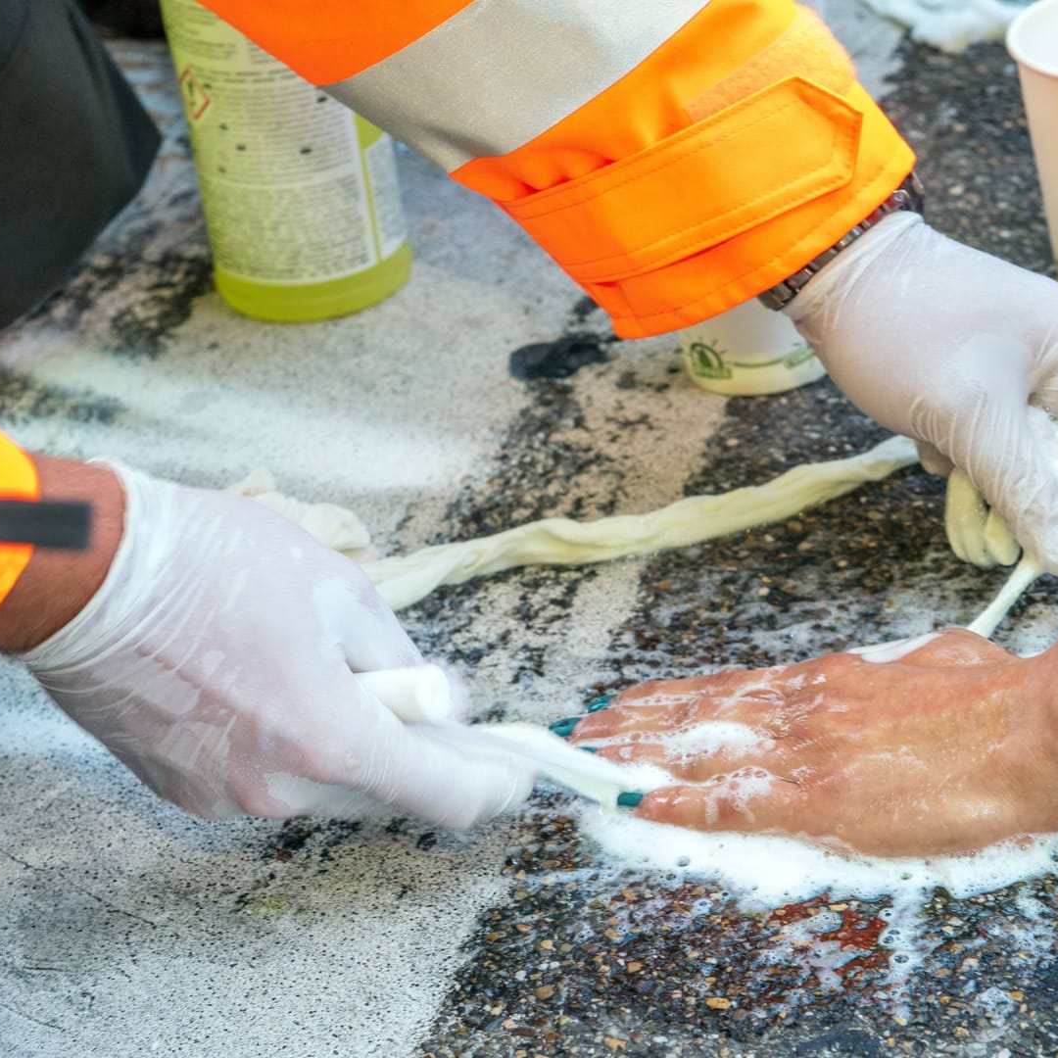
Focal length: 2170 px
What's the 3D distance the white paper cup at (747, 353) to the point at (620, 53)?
20.9 centimeters
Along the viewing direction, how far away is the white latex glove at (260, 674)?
62.3 centimeters
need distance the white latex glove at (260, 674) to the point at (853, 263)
26.1 centimeters
